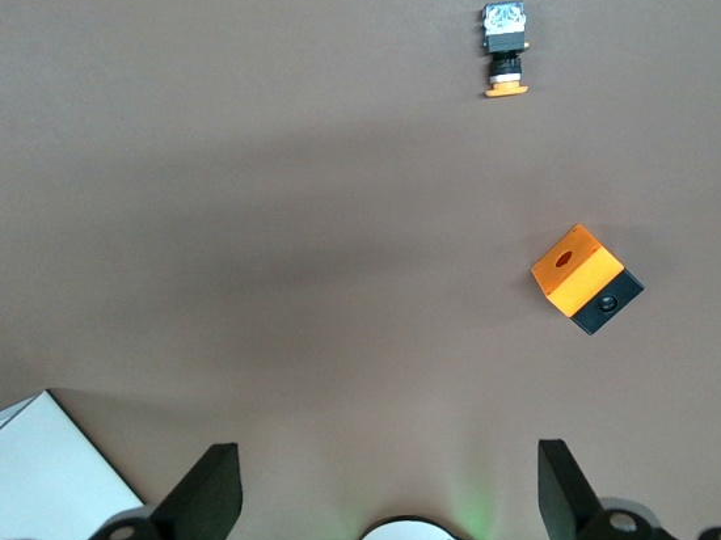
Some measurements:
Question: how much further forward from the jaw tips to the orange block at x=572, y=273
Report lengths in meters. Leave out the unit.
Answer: 0.318

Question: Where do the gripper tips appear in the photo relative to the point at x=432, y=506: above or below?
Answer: above

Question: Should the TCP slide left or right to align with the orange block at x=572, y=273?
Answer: right

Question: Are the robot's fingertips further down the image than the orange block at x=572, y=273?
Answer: yes

